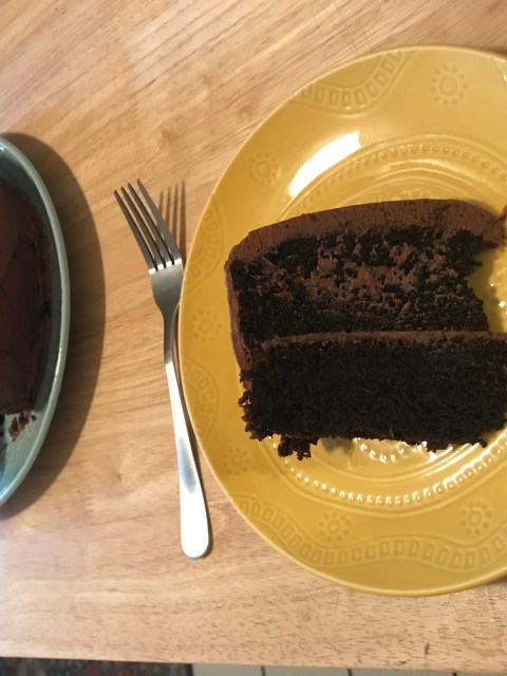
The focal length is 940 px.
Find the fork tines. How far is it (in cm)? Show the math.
Position in the image: (152, 225)
Edge pixels: (129, 183), (170, 264)
Apparent size = √((170 - 129)² + (264 - 183)²) = 91 px
True size ≈ 4.5 cm
Distance = focal length × true size / apparent size = 940 × 4.5 / 91 = 46.5 cm
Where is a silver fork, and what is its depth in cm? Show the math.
Position in the image: (168, 307)
Edge pixels: (139, 181), (196, 558)
Apparent size = √((196 - 139)² + (558 - 181)²) = 381 px
True size ≈ 18.8 cm
Distance = focal length × true size / apparent size = 940 × 18.8 / 381 = 46.4 cm
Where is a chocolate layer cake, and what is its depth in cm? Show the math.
Position in the image: (359, 271)
Edge pixels: (228, 293), (499, 242)
Apparent size = √((499 - 228)² + (293 - 242)²) = 276 px
True size ≈ 11.7 cm
Distance = focal length × true size / apparent size = 940 × 11.7 / 276 = 39.8 cm
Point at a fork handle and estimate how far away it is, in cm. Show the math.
Position in the image: (185, 461)
Edge pixels: (166, 317), (198, 558)
Apparent size = √((198 - 166)² + (558 - 317)²) = 243 px
True size ≈ 11.5 cm
Distance = focal length × true size / apparent size = 940 × 11.5 / 243 = 44.5 cm
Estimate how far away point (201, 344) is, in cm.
43.7
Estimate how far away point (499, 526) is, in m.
0.368
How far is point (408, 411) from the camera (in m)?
0.389
